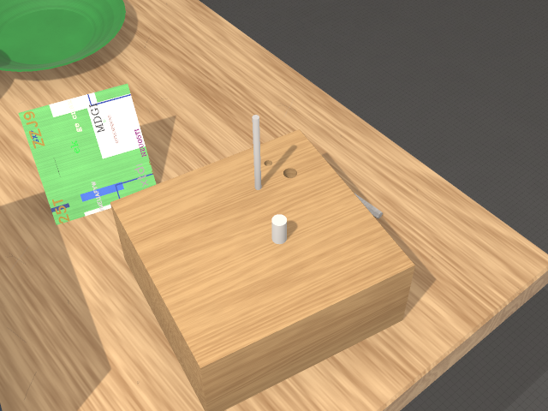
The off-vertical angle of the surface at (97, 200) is 30°.
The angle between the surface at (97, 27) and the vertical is 63°.
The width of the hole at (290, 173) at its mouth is 0.010 metres.
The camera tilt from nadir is 42°.
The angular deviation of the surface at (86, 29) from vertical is 90°.
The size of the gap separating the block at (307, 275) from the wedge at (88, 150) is 0.048 metres.
